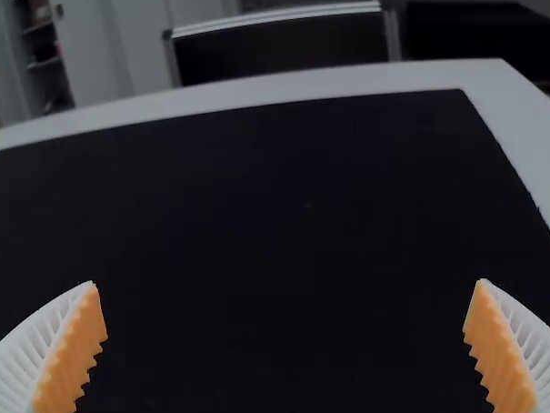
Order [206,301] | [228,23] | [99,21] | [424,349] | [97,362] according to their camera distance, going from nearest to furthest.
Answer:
1. [424,349]
2. [97,362]
3. [206,301]
4. [228,23]
5. [99,21]

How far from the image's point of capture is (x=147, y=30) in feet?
11.263

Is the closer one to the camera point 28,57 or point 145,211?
point 145,211

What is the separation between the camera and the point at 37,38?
12.500ft

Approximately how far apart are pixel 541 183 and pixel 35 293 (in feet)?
1.908

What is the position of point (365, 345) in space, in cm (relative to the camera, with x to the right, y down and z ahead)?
(6.6, 10.1, 35.2)

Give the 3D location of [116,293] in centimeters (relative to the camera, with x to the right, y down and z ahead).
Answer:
(-15.1, 8.2, 45.4)

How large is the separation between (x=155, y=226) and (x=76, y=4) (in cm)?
328.7

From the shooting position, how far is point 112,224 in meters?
0.576

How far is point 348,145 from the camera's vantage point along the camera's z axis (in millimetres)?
663

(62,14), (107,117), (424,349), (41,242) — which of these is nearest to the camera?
(424,349)

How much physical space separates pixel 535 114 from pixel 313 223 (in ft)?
1.501

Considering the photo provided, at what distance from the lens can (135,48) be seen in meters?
3.522

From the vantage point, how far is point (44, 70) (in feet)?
13.049

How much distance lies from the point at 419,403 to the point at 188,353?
18.1cm

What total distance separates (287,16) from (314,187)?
112.2 centimetres

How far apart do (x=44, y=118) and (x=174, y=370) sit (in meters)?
1.051

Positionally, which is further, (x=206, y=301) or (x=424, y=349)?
(x=206, y=301)

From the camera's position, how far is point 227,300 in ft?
1.387

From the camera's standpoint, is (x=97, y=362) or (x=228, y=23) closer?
(x=97, y=362)

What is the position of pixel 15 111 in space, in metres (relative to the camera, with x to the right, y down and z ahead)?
(-2.212, -0.821, 3.657)

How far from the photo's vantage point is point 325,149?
2.170 ft

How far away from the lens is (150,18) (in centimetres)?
337.6
